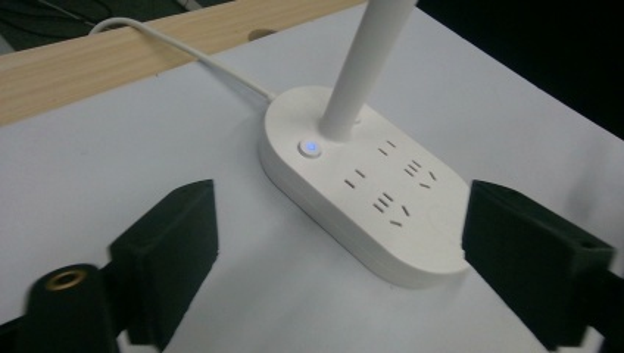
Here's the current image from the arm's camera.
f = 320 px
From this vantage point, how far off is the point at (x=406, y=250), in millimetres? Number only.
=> 191
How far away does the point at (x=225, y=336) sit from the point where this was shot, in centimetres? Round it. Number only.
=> 17
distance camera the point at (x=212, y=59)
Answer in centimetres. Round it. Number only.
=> 28
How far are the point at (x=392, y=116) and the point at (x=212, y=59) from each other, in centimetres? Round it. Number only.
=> 17
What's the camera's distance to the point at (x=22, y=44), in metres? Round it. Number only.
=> 1.17
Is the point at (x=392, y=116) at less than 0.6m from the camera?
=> Yes.
